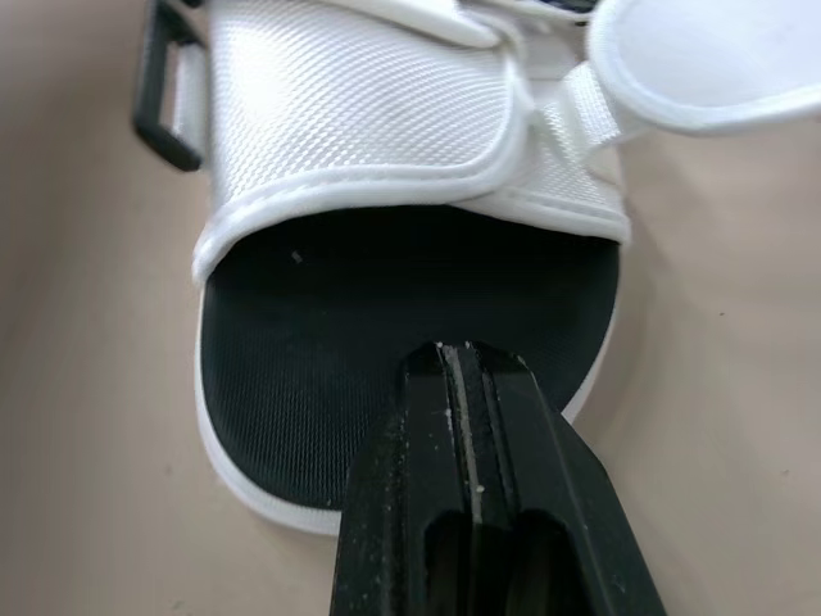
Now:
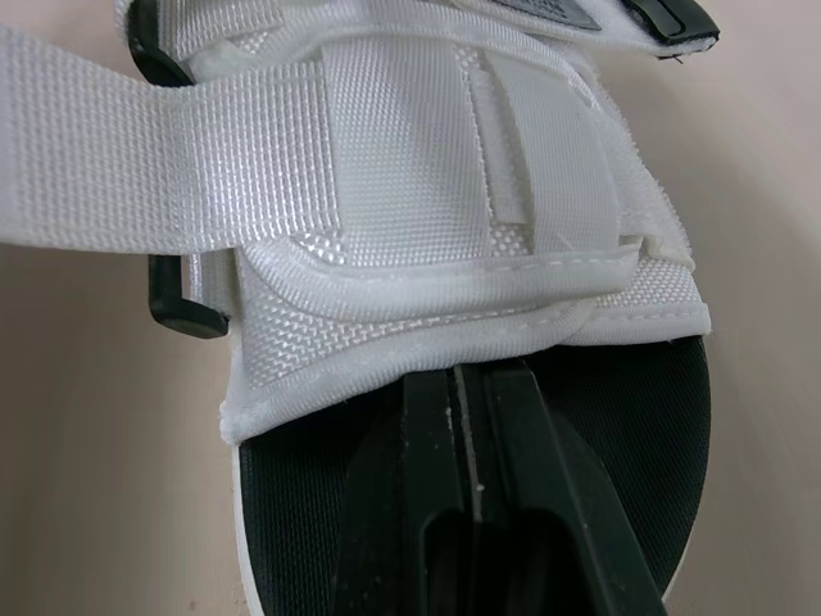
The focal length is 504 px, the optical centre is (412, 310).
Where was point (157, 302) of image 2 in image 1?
moved
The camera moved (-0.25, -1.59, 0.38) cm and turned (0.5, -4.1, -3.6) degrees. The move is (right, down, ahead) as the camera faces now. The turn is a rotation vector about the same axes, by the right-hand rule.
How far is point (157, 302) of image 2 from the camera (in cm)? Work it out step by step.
In image 1: it moved, so can't triangulate
Depth by eye ≈ 6.4 cm
